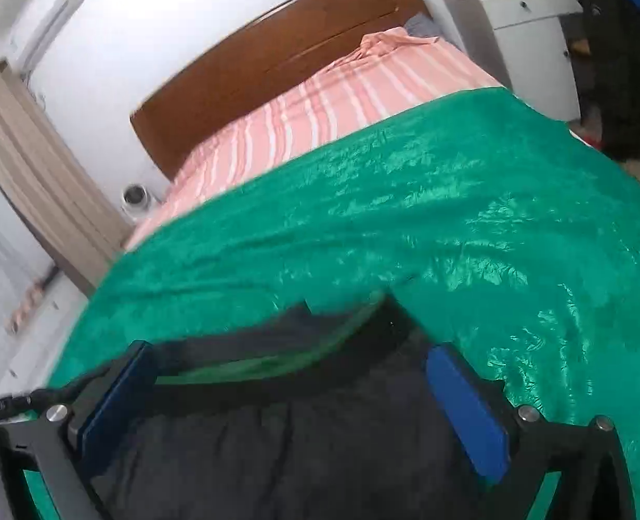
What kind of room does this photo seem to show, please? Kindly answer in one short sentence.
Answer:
The photo shows a bedroom.
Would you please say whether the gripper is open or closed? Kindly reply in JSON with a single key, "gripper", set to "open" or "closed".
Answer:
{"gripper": "open"}
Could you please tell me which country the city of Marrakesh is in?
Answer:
Morocco
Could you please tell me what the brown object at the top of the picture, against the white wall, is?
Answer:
A wooden headboard
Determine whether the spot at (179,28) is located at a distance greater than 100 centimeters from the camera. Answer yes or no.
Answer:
Yes
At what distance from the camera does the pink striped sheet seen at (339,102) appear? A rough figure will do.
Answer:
111 centimeters
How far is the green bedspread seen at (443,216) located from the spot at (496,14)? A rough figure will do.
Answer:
130 centimeters
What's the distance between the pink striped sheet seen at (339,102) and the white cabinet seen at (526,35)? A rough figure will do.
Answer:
101 centimeters
